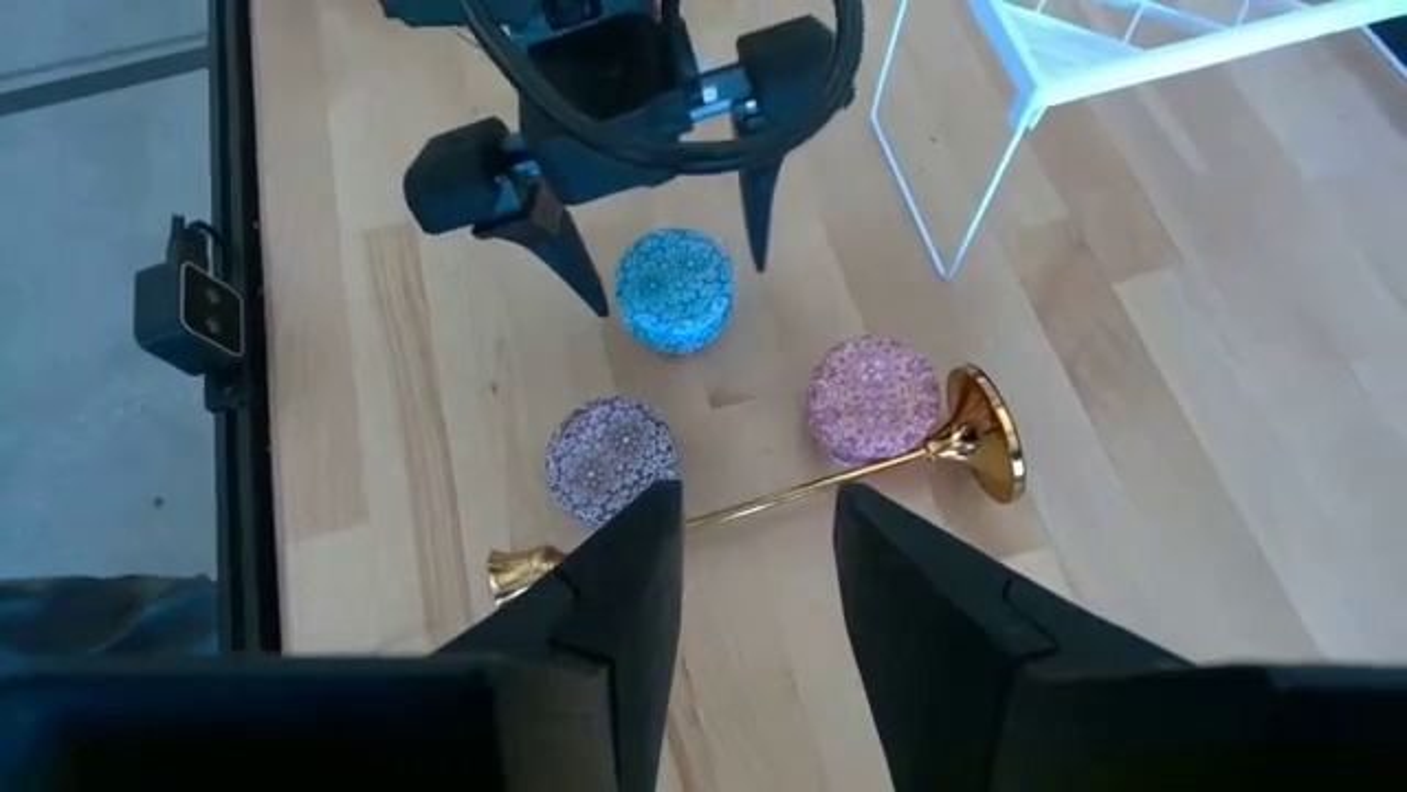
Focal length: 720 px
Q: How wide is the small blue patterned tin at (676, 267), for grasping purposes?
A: 6.0 centimetres
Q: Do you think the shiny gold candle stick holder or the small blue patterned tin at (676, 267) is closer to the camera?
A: the shiny gold candle stick holder
